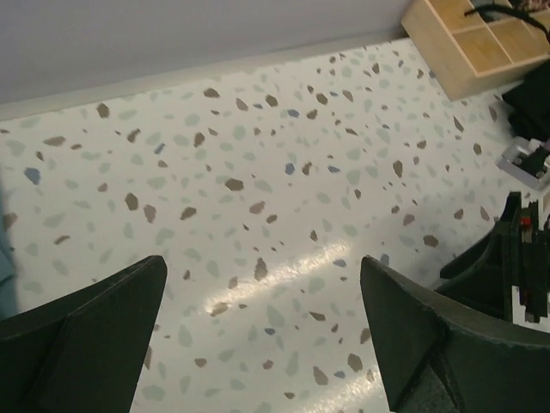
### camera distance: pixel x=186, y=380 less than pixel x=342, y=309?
Yes.

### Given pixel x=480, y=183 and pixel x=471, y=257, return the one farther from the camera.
Pixel x=480, y=183.

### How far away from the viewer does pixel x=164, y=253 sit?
35 centimetres.

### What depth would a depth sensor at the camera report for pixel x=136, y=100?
40 centimetres.

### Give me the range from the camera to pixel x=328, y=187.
41 centimetres.

